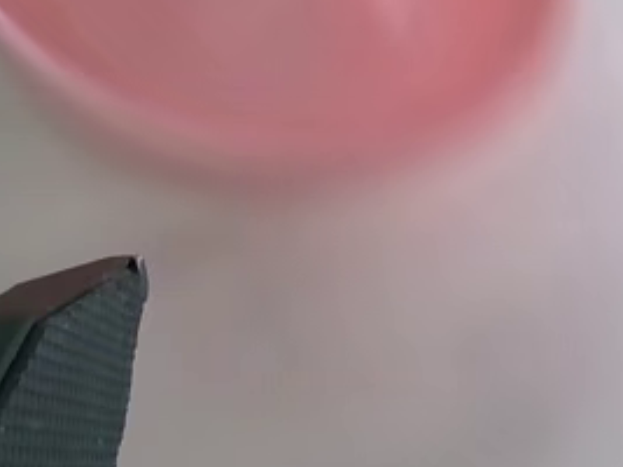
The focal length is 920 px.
In camera coordinates, the spot at pixel (80, 356) has a depth of 3.3 in.
Comparing how far the spot at pixel (563, 328) and the spot at pixel (78, 419) are from the camera, the farther is the spot at pixel (563, 328).
Looking at the spot at pixel (402, 10) and the spot at pixel (54, 447), the camera sits closer to the spot at pixel (54, 447).
In this image, the depth of the spot at pixel (484, 265) is roughly 8.5 in.
In camera coordinates, the spot at pixel (85, 384) has a depth of 3.4 in.
